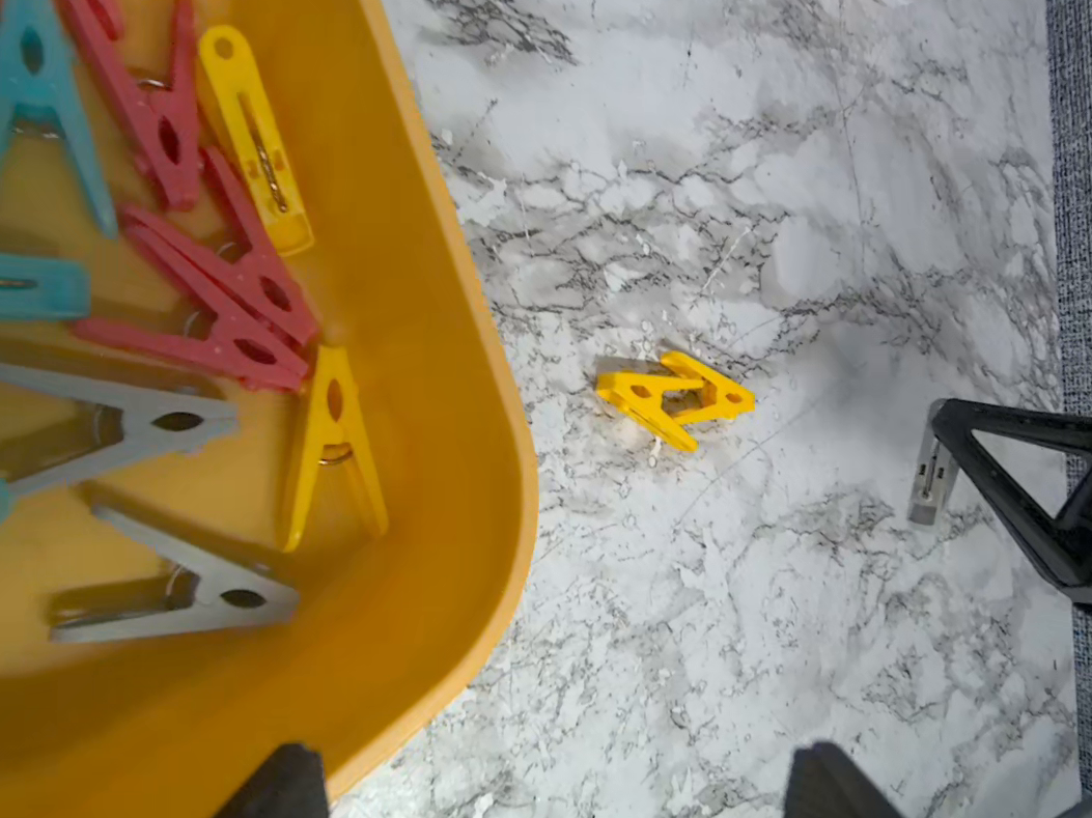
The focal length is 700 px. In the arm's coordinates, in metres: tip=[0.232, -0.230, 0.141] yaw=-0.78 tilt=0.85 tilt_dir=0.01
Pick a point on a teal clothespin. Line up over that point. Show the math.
Teal clothespin: at (28, 91)
Going straight down, the gripper lands at: (270, 619)
Error right in the image ≈ -0.058 m
Error up in the image ≈ 0.118 m
Image right, in the arm's axes = (cos(yaw), sin(yaw)) = (cos(-0.78), sin(-0.78)) = (0.711, -0.703)
Image up, in the arm's axes = (-sin(yaw), cos(yaw)) = (0.703, 0.711)
Move = error right × image right + error up × image up = -0.058 × (0.711, -0.703) + 0.118 × (0.703, 0.711) = (0.042, 0.125) m
New position = tip + move = (0.232, -0.230) + (0.042, 0.125) = (0.274, -0.105) m
Length of the move = √(0.042² + 0.125²) = 0.132 m
Lined up before the move (within 0.02 m)? 0.132 ≥ 0.02, so no
